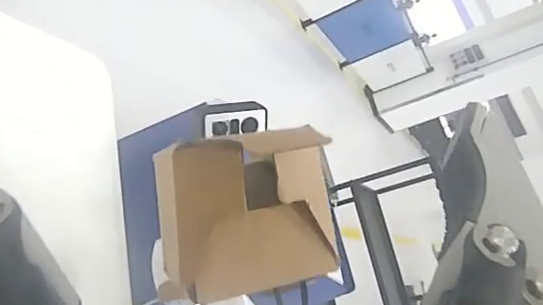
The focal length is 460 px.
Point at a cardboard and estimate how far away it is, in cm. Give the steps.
Pixel: (244, 211)
Edge pixels: (238, 135), (257, 291)
Size in pixels = sqrt((257 - 238)**2 + (291 - 135)**2) = 157 px
True size ~ 8.0 cm
Depth = focal length * true size / size in pixels = 460 * 8.0 / 157 = 23.4 cm
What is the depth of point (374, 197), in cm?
206.3
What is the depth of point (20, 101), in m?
0.685
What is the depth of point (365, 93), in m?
7.101
